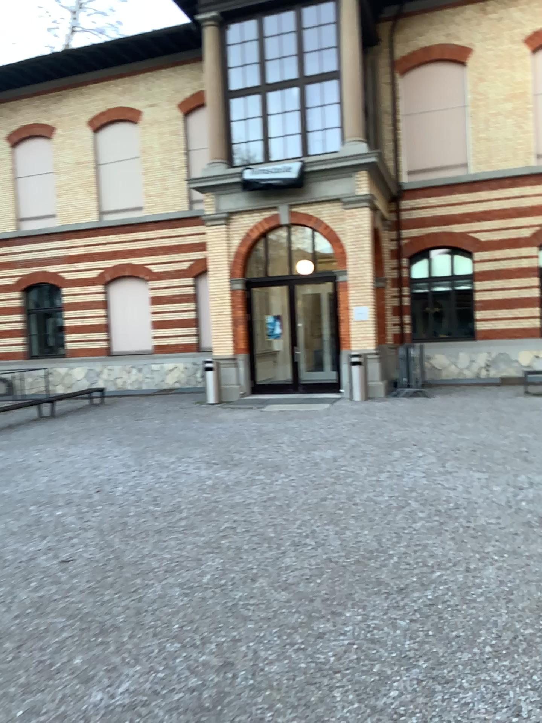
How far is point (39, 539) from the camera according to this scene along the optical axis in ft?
16.0

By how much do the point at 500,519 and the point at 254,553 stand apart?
199 cm

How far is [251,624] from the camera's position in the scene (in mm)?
3352

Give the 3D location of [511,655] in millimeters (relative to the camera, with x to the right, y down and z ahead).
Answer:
(1167, 1460, 2887)

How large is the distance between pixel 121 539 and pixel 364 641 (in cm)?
237

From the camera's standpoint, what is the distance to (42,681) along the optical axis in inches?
115

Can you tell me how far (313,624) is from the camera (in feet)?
10.8

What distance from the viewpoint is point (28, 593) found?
392 cm

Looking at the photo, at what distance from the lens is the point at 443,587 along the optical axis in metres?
3.64

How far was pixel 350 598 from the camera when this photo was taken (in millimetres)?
3576

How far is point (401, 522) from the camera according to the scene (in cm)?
482

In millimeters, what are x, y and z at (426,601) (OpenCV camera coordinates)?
(911, 1444, 3473)

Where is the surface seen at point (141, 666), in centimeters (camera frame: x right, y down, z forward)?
(-65, 157, 299)

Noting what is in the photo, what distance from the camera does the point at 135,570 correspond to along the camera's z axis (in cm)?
418
